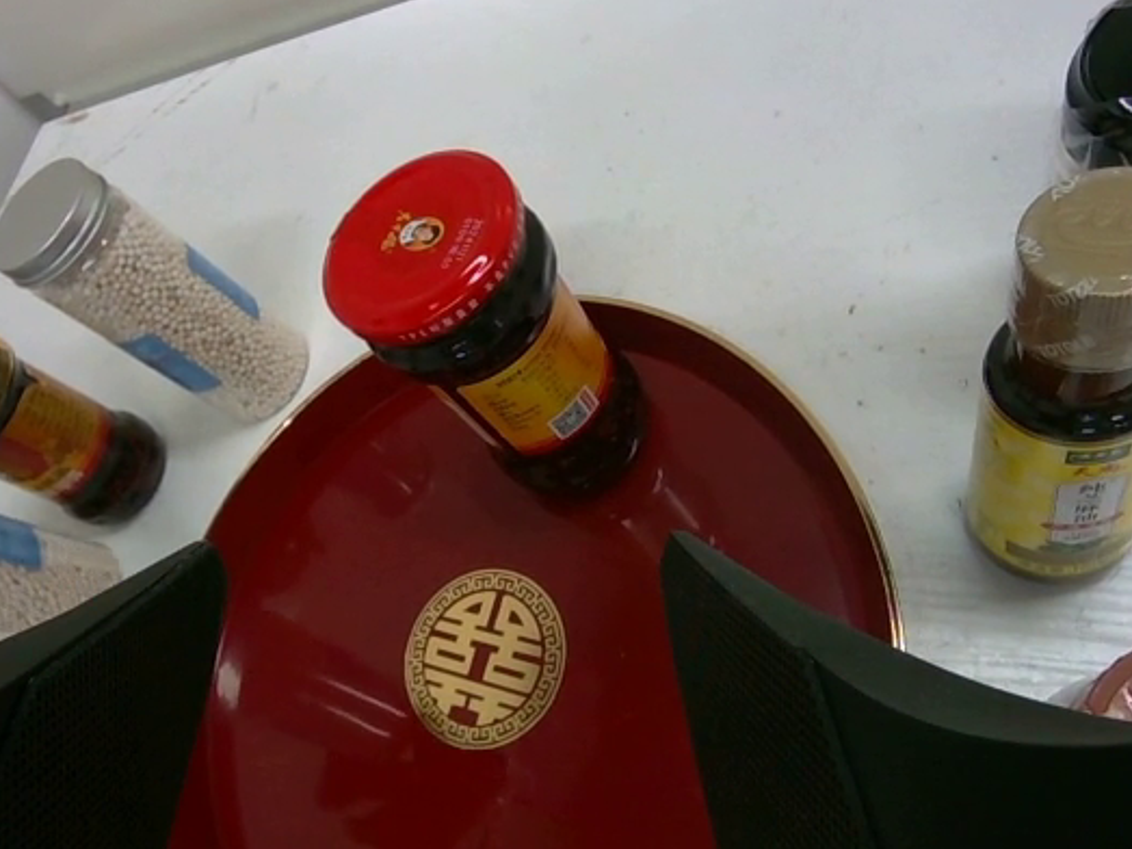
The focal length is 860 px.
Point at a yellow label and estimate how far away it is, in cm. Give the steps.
Location: (535, 403)
Edge pixels: (497, 431), (594, 330)
Span in pixels = sqrt((594 - 497)**2 + (431 - 330)**2) = 140 px
Actual span ~ 4.8 cm
Distance from the camera = focal length * actual span / span in pixels = 860 * 4.8 / 140 = 29.5 cm
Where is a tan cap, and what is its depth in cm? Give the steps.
Location: (1083, 312)
Edge pixels: (1084, 174), (1084, 371)
Span in pixels = 371 - 174 = 197 px
Actual span ~ 3.7 cm
Distance from the camera = focal length * actual span / span in pixels = 860 * 3.7 / 197 = 16.2 cm
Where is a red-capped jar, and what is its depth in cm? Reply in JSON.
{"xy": [438, 263], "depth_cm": 24.1}
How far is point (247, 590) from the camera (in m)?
0.405
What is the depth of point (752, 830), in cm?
10.2
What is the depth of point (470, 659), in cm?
33.6
